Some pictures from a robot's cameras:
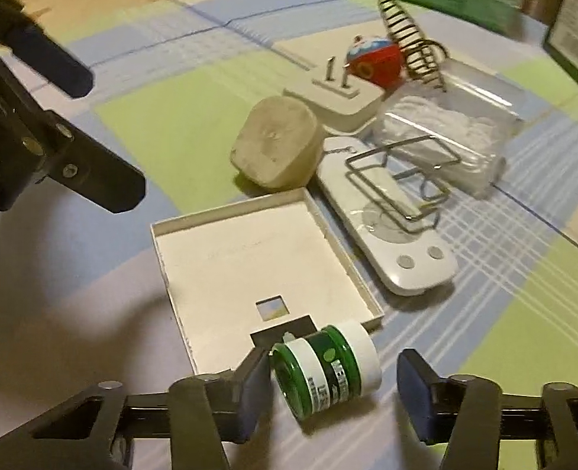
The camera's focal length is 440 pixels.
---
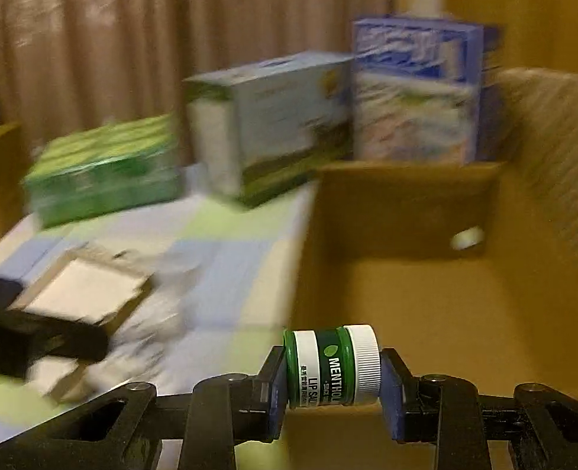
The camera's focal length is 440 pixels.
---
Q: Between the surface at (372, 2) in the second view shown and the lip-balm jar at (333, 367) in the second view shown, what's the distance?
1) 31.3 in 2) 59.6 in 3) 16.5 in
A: 2
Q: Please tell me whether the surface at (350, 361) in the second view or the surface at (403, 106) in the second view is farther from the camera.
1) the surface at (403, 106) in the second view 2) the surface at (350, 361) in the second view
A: 1
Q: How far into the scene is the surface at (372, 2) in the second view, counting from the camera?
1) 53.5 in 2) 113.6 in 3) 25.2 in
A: 1
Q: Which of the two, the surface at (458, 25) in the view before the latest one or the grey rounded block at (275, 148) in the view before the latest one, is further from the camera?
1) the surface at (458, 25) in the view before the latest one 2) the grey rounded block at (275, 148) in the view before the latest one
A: 1
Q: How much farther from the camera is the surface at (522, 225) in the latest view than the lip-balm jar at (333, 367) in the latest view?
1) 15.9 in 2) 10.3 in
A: 2
